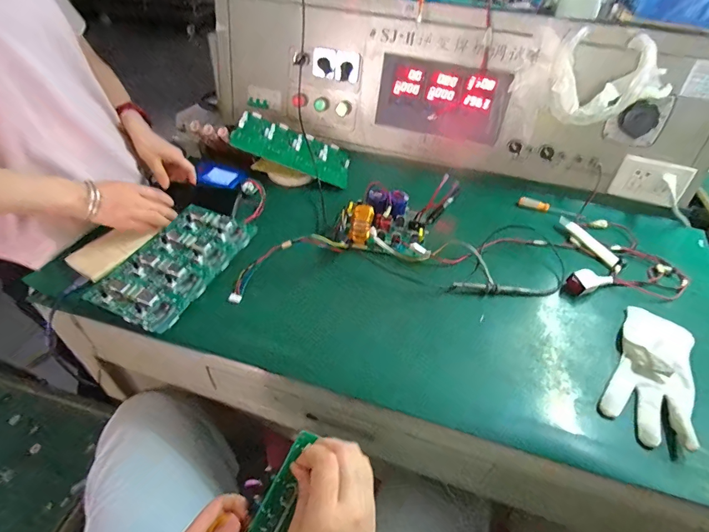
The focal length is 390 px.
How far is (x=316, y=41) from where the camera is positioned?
777 mm

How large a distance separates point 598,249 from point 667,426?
304 millimetres

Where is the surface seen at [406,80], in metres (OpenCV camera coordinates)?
(0.104, -0.372, 0.774)

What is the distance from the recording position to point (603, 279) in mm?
611

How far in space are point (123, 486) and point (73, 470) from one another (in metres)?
0.276

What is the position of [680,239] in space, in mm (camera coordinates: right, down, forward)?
(610, -51, 723)

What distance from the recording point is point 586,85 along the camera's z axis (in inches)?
26.83

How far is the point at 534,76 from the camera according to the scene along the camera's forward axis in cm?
70.8

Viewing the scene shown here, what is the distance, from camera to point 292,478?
0.333 metres

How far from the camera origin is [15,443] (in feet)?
2.387

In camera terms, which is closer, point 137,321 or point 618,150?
point 137,321

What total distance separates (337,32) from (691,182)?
72.2cm

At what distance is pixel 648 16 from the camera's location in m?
0.619

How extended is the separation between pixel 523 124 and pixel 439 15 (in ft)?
0.844

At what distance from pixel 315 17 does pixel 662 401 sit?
0.838 meters

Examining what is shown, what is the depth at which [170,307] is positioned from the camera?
535 millimetres

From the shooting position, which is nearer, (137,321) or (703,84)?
(137,321)

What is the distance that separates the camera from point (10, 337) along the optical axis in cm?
103.9

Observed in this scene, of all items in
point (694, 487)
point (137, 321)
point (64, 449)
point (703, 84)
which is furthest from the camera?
point (64, 449)

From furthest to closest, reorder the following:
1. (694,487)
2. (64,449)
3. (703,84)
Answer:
(64,449), (703,84), (694,487)

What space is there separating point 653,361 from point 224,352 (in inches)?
22.18

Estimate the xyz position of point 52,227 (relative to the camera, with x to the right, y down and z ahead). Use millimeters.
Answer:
(-453, -58, 578)

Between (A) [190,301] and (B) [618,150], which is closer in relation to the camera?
(A) [190,301]
